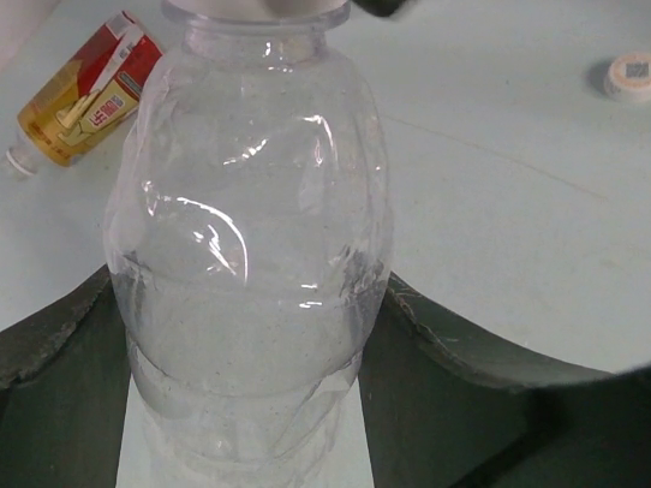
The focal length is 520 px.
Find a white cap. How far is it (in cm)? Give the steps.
Position in the image: (634, 78)
Edge pixels: (634, 53), (634, 102)
Size in pixels = 102 - 53 = 49 px
True size ≈ 3.2 cm
Depth = focal length · true size / size in pixels = 520 · 3.2 / 49 = 34.0 cm
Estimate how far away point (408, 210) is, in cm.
34.6
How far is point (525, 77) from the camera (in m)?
0.354
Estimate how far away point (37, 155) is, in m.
0.469
